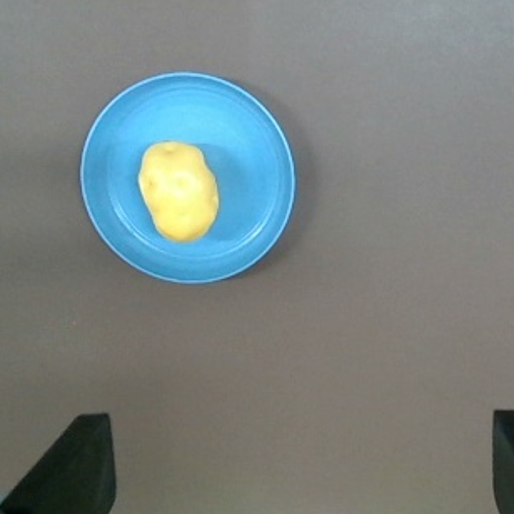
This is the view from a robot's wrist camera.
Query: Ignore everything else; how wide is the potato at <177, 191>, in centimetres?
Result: 6.3 centimetres
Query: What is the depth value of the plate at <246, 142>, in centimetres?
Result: 60.5 centimetres
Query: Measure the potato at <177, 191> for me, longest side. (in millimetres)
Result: 90 millimetres
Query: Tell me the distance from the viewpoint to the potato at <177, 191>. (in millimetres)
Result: 561 millimetres
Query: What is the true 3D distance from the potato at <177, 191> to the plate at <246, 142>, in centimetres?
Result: 8.2 centimetres
